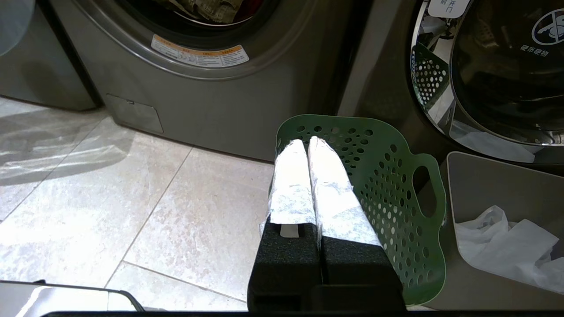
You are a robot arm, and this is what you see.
Comparing the surface at <481, 148> with the surface at <160, 96>, the object at greater depth is the surface at <160, 96>.
The surface at <481, 148> lies at a distance from the surface at <160, 96> of about 80.7 cm.
Along the optical axis, the surface at <67, 91> is offset behind the surface at <378, 50> by 38.0 cm.
The surface at <435, 219> is at a depth of 50.4 cm.
The surface at <513, 175> sits 61.8 cm from the camera.
As far as I can tell, the surface at <317, 108> is 73.1 cm from the camera.
Going straight from the surface at <378, 50> to the surface at <435, 219> covers 33.0 cm.
